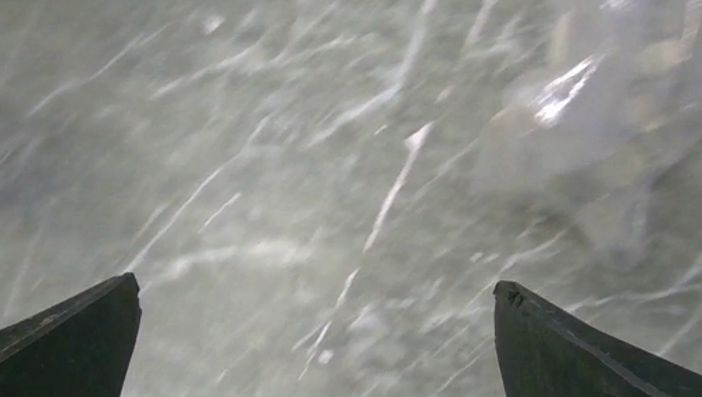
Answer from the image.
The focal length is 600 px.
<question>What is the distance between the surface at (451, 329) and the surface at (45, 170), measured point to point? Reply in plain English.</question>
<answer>Straight-line distance, the surface at (451, 329) to the surface at (45, 170): 31.8 cm.</answer>
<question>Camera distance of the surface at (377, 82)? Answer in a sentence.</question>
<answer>The surface at (377, 82) sits 43.7 cm from the camera.</answer>
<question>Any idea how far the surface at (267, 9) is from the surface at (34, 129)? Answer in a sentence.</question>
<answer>The straight-line distance between the surface at (267, 9) and the surface at (34, 129) is 19.9 cm.</answer>
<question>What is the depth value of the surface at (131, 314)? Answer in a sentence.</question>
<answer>The surface at (131, 314) lies at roughly 15.0 cm from the camera.</answer>
